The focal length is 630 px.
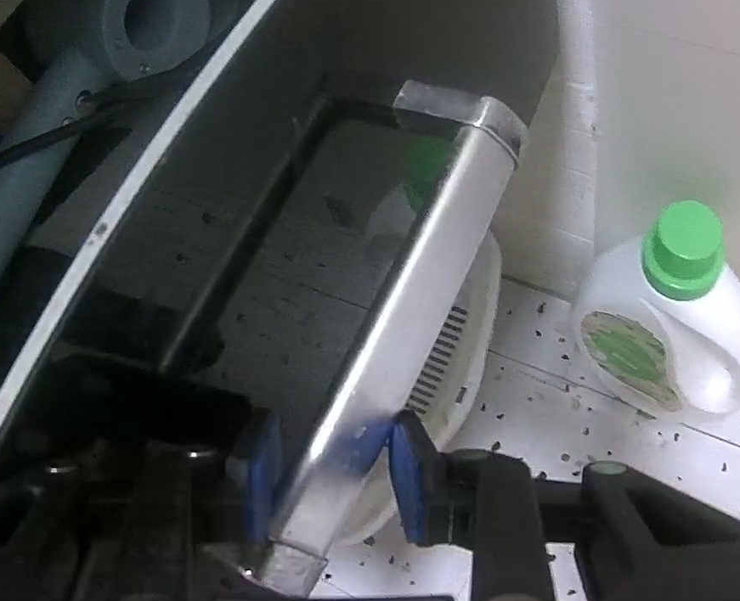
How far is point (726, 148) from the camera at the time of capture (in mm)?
345

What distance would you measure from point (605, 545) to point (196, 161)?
0.292ft

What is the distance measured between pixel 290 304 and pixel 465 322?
0.45m

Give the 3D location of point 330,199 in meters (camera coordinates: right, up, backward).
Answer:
(-0.008, 0.021, -0.131)

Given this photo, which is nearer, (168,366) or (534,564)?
(534,564)

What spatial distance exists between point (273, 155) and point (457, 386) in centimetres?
43.7

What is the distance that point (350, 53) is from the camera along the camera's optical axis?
135 millimetres

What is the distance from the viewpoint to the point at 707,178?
0.38 m

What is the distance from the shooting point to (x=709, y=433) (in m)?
0.55

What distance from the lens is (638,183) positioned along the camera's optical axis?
1.397ft

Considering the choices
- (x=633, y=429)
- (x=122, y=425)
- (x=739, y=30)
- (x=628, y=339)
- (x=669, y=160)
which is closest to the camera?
(x=122, y=425)

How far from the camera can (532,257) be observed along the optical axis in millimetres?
610

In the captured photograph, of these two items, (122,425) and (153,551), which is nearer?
(153,551)

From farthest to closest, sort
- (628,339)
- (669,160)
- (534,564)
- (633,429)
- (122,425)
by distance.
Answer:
(633,429) → (628,339) → (669,160) → (122,425) → (534,564)

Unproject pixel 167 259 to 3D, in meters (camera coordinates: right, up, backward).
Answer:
(-0.035, 0.007, -0.105)

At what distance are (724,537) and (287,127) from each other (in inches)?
4.20

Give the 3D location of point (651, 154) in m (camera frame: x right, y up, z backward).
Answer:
(0.192, 0.097, -0.393)

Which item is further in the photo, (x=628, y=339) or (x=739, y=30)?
(x=628, y=339)

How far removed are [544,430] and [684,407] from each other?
14.5 centimetres

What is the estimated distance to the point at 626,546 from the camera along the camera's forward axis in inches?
2.70

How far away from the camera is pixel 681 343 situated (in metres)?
0.44

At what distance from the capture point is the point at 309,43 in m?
0.12

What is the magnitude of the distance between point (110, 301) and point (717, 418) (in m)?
0.61
